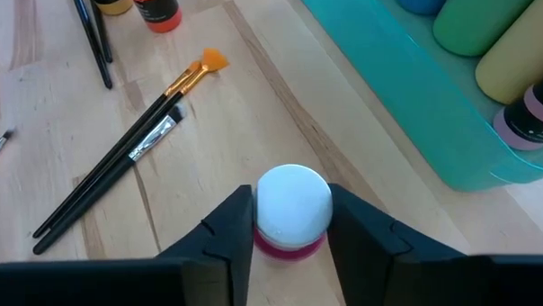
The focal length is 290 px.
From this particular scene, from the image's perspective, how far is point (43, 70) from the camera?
24.5cm

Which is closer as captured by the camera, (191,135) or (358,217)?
(358,217)

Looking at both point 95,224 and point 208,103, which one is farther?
point 208,103

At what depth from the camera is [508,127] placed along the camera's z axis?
0.633 feet

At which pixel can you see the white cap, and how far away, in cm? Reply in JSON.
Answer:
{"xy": [268, 211], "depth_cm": 9.1}

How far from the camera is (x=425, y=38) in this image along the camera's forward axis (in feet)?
0.790

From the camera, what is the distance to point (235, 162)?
203 millimetres

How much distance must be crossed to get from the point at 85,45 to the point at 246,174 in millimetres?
195

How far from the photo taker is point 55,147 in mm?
214

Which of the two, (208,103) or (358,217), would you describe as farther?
(208,103)

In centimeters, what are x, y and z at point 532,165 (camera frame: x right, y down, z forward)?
(11.7, 0.5, 13.1)

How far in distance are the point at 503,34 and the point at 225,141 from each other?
205mm

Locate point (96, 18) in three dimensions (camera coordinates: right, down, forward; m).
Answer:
(-0.161, -0.124, 0.260)

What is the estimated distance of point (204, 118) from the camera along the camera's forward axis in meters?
0.218

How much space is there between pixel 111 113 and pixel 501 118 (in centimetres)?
28.4

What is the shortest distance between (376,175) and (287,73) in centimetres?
10.4

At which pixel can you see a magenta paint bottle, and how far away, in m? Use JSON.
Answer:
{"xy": [292, 226], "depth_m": 0.090}

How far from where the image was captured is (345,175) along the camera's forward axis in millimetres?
196

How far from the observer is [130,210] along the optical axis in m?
0.192
